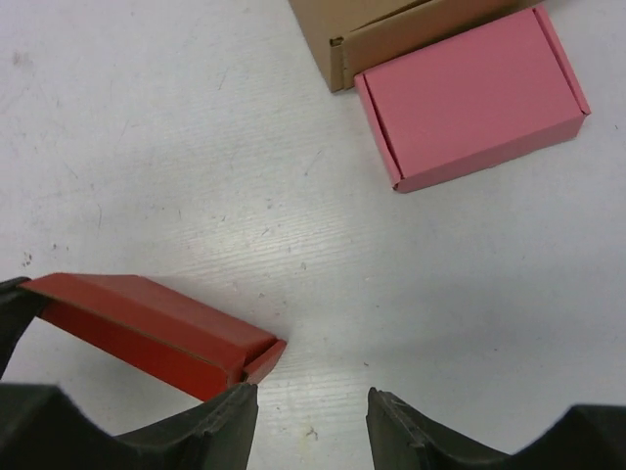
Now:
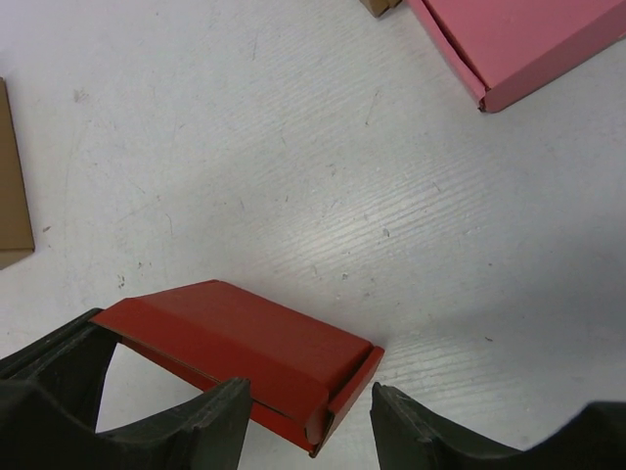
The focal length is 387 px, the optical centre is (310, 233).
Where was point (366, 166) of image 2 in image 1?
[298, 208]
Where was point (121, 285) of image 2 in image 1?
[26, 263]
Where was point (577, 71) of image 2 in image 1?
[461, 180]
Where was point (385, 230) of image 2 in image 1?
[303, 264]
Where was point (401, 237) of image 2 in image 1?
[315, 272]
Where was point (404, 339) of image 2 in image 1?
[300, 355]
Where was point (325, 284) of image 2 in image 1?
[242, 299]
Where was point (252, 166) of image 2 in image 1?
[197, 182]
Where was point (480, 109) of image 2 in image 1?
[393, 188]
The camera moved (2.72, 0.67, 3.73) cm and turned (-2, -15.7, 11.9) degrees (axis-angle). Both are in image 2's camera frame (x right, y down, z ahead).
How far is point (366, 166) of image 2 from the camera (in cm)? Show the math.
Match in image 1: (298, 208)
Lens distortion: small
Without the rotation = (298, 208) rotated by (2, 15.7, -11.9) degrees = (399, 185)
Disparity in x = 399 − 366 = 33 px
Pixels from centre = 399 − 310 = 89 px
Depth = (focal length × move right − pixels from centre × move ahead) / disparity = (387 × 2.72 − 89 × 3.73) / 33 = (1052.64 − 331.97) / 33 = 720.67 / 33 = 21.8 cm
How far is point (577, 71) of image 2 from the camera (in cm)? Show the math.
Match in image 1: (461, 180)
Lens distortion: small
Without the rotation = (461, 180) rotated by (2, 15.7, -11.9) degrees = (583, 109)
Disparity in y = 109 − 71 = 38 px
Pixels from centre = 109 − 233 = -124 px
Depth = (focal length × move down − pixels from centre × move ahead) / disparity = (387 × 0.67 − (-124) × 3.73) / 38 = (259.29 − (-462.52)) / 38 = 721.81 / 38 = 19.0 cm
